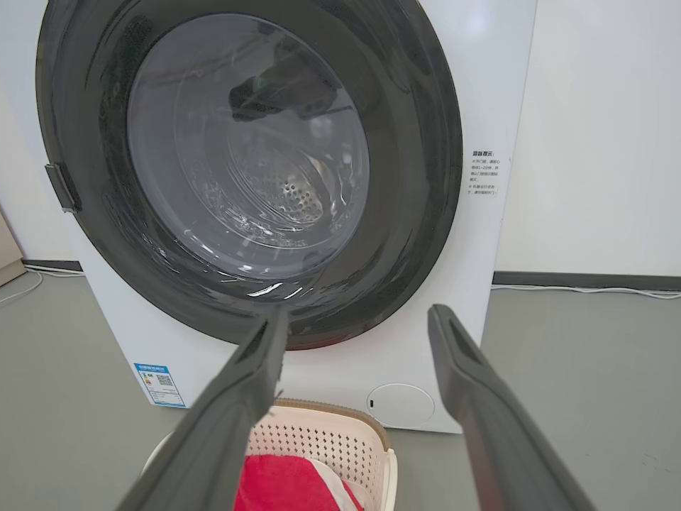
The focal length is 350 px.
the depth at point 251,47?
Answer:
36.3 cm
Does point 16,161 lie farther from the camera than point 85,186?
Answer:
Yes
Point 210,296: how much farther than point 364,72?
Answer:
17.5 cm
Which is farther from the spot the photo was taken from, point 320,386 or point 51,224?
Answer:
Point 51,224
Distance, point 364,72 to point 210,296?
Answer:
35.4 cm
